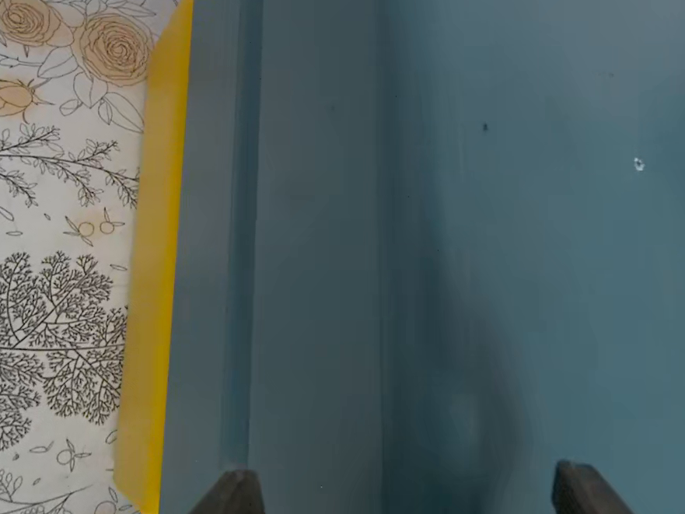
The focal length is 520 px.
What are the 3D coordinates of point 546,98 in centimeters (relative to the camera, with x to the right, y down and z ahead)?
(5.6, -4.0, 13.2)

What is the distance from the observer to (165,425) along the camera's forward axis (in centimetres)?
20.1

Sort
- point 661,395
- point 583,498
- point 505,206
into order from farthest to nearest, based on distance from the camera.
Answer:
point 661,395 > point 505,206 > point 583,498

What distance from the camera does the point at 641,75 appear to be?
0.16 metres

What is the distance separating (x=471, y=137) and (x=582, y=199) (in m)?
0.04

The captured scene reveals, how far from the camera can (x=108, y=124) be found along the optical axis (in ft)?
0.93

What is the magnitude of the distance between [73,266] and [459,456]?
0.23 m

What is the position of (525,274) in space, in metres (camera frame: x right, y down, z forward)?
(0.043, 0.003, 0.117)

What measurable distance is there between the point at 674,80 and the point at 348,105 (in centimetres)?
13.7

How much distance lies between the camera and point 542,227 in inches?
4.85

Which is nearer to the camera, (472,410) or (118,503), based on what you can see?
(472,410)

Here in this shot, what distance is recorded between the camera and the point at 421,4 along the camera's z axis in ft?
0.35

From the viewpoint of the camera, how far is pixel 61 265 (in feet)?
0.88

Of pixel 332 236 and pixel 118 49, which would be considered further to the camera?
pixel 118 49

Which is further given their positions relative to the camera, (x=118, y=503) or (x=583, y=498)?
(x=118, y=503)

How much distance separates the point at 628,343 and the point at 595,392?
22 millimetres

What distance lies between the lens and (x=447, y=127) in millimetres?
102

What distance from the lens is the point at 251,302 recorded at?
6.12 inches

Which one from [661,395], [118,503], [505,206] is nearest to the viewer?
[505,206]

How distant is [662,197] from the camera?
0.522 feet

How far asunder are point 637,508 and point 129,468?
20.1cm

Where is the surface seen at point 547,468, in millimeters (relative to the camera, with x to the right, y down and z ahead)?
(44, 41, 111)

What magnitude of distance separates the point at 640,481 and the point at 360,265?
0.297ft
